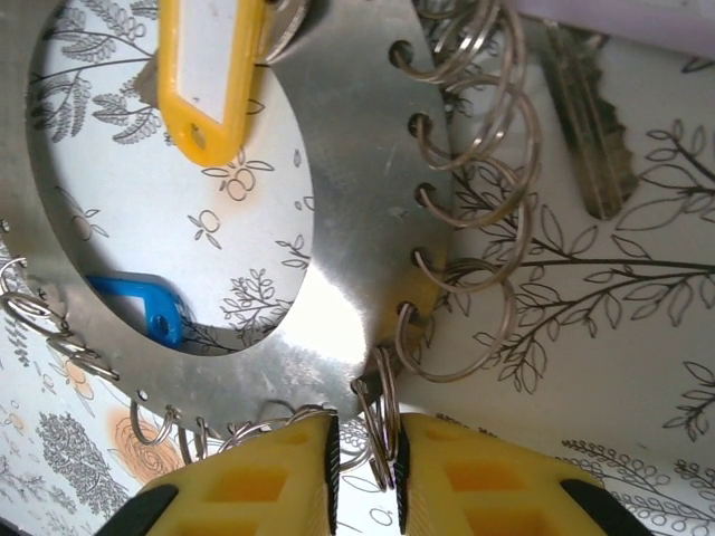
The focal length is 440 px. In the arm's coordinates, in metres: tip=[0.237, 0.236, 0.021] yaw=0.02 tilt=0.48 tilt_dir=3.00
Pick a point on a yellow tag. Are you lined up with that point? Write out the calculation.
Yellow tag: pixel (209, 38)
Spot straight below the gripper: (366, 433)
Gap right in the picture ~ -0.031 m
Gap up in the picture ~ 0.078 m
Picture right, in the arm's axes = (cos(yaw), sin(yaw)) = (cos(0.02), sin(0.02)) = (1.000, 0.020)
Picture up, in the arm's axes = (-sin(yaw), cos(yaw)) = (-0.020, 1.000)
Move = gap right * picture right + gap up * picture up = -0.031 * (1.000, 0.020) + 0.078 * (-0.020, 1.000) = (-0.033, 0.077) m
Target = tip + move = (0.237, 0.236) + (-0.033, 0.077) = (0.204, 0.313) m
Length of the move = sqrt((-0.033)**2 + 0.077**2) = 0.084 m
Lined up (within 0.02 m)? 0.084 >= 0.02, so no
